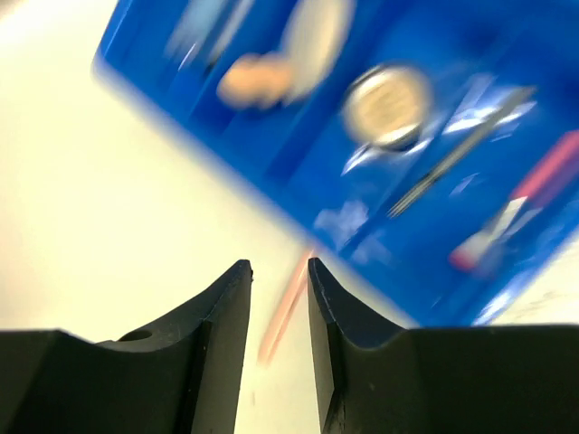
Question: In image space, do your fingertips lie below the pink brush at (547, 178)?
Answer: yes

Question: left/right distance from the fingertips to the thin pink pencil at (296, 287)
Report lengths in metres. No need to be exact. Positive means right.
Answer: 0.01

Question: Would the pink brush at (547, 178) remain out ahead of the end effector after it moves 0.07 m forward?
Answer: yes

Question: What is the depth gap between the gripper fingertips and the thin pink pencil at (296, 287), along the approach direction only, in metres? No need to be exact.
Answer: 0.08

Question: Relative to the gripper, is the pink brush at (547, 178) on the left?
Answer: no

